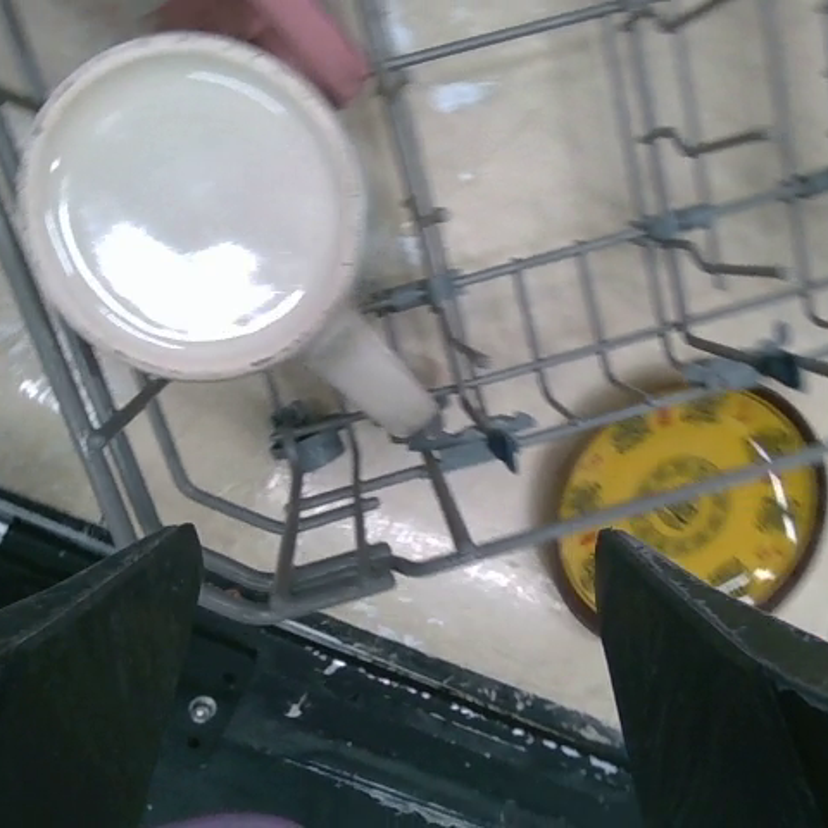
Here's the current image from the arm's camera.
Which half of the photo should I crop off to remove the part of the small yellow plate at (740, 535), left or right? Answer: right
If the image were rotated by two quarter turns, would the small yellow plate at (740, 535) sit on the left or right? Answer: left
